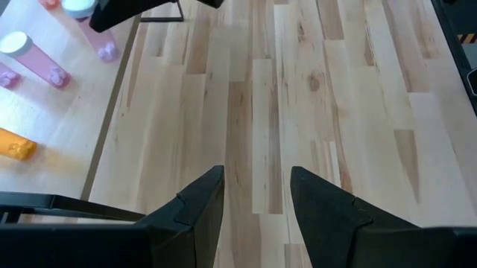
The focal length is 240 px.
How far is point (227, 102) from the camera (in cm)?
42.3
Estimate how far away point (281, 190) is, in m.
0.360
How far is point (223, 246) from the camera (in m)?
0.337
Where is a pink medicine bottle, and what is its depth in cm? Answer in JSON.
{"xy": [19, 48], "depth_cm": 28.7}
